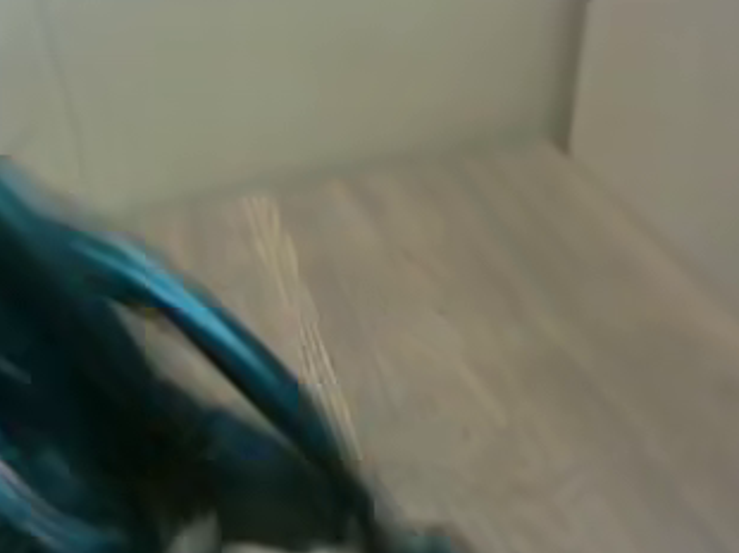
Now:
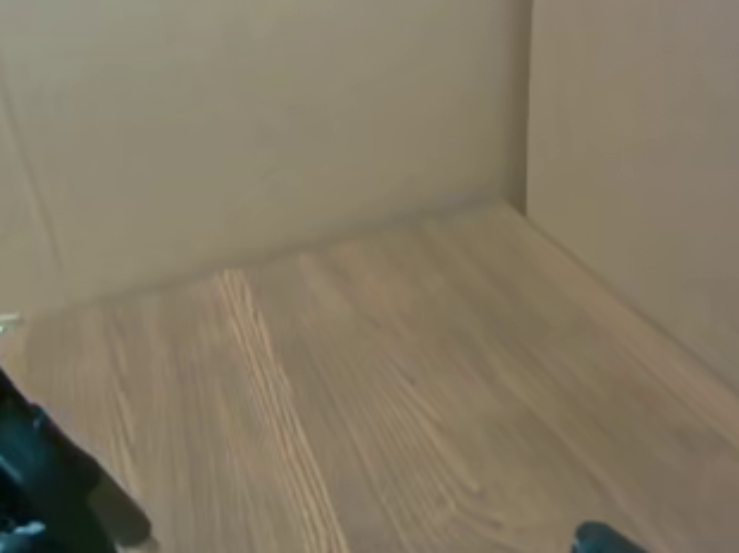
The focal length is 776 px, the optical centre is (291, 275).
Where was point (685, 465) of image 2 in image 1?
[720, 417]
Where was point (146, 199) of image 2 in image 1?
[179, 110]
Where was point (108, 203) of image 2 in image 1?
[140, 112]
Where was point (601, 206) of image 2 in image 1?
[653, 148]
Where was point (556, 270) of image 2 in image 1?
[597, 213]
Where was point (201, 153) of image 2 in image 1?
[239, 66]
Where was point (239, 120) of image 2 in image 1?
[281, 33]
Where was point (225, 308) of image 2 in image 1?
[253, 228]
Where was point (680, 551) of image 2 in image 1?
[709, 501]
